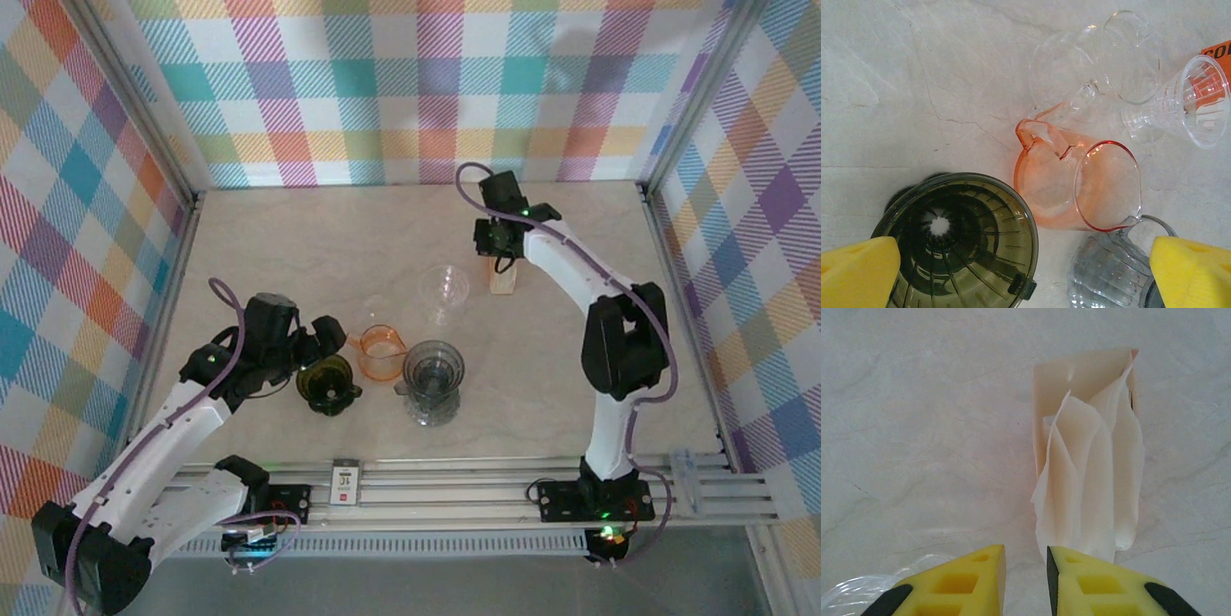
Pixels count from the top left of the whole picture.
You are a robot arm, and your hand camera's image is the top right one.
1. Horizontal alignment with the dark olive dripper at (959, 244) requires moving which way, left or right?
Hmm, left.
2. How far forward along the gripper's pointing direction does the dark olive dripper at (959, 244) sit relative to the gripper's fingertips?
3.6in from the fingertips.
